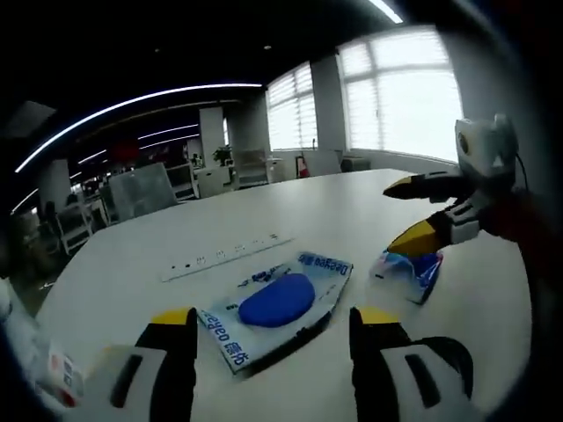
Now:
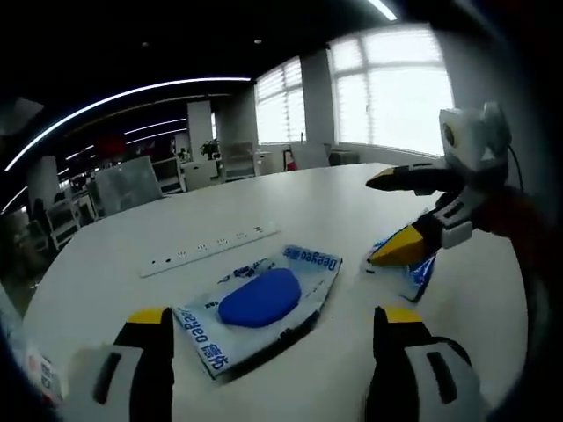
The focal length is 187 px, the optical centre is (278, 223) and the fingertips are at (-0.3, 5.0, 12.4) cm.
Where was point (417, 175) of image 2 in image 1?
[433, 183]
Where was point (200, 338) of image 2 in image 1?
[222, 337]
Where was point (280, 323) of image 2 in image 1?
[296, 323]
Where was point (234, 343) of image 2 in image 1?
[253, 341]
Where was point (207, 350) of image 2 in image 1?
[229, 347]
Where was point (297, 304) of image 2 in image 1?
[311, 306]
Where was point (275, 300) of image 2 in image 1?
[291, 302]
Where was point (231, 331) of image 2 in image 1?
[251, 330]
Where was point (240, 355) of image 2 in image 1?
[259, 352]
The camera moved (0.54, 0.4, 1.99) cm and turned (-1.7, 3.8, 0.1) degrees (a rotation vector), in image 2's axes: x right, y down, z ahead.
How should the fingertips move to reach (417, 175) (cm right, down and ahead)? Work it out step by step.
In image 1: (433, 183)
Lens distortion: too large to triangulate
Depth ≈ 16.7 cm
Right of the camera ≈ 16.1 cm
Down from the camera ≈ -5.6 cm
From the fingertips = (right, down, depth) − fingertips = (16.1, -5.6, 16.7) − (-0.3, 5.0, 12.4) = (16.4, -10.6, 4.3) cm
Between the fingers? no
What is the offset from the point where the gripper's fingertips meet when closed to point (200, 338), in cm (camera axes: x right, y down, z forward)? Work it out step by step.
In image 1: (222, 337)
Lens distortion: too large to triangulate
Depth ≈ 14.0 cm
Right of the camera ≈ -7.4 cm
Down from the camera ≈ 10.9 cm
From the fingertips = (right, down, depth) − fingertips = (-7.4, 10.9, 14.0) − (-0.3, 5.0, 12.4) = (-7.1, 5.9, 1.6) cm
Between the fingers? no
